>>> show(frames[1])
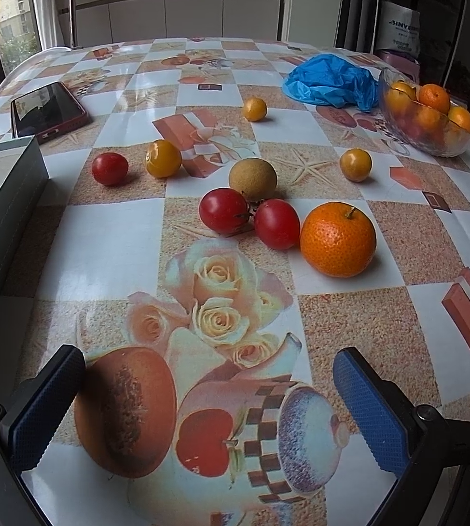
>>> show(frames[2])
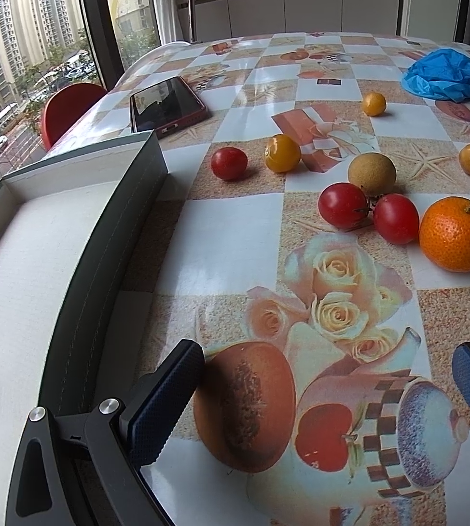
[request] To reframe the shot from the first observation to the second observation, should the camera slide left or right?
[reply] Left
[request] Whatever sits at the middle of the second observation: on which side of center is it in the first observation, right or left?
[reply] Left
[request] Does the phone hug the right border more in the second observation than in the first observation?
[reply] Yes
